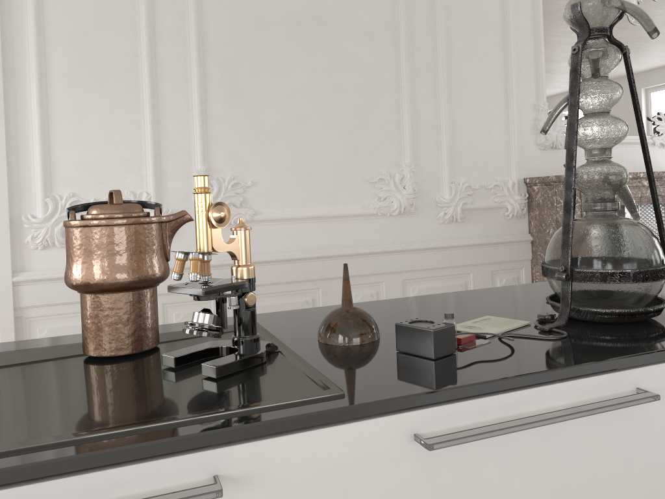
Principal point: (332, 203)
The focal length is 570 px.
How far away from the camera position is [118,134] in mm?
3345

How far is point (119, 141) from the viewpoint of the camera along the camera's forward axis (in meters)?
3.35

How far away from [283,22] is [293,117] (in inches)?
24.3

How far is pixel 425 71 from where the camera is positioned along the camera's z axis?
4.07 meters

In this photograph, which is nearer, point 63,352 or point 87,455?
point 87,455

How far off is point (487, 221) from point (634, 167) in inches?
59.7

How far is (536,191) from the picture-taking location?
14.0 ft

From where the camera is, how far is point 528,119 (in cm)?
438

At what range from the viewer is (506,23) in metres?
4.30

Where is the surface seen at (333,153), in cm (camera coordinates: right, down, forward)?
(1, -34, 381)

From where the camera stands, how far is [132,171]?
337 centimetres

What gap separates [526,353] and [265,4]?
3248 millimetres

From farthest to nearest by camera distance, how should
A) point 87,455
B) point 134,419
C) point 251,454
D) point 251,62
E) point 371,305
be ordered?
1. point 251,62
2. point 371,305
3. point 134,419
4. point 251,454
5. point 87,455

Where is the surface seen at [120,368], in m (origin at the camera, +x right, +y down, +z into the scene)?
(-0.33, 0.26, 0.90)

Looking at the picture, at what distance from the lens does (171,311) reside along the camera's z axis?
3.44 metres

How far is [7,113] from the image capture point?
10.3 feet

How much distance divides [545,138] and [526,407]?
3933mm

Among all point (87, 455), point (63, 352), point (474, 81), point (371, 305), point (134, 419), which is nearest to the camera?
point (87, 455)

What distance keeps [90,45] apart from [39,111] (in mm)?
476

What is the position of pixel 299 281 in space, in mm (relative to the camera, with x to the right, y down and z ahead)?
(-216, 503, 3702)

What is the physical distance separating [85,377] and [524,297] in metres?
0.94

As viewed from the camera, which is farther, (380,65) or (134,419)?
(380,65)

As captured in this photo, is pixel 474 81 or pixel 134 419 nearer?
pixel 134 419
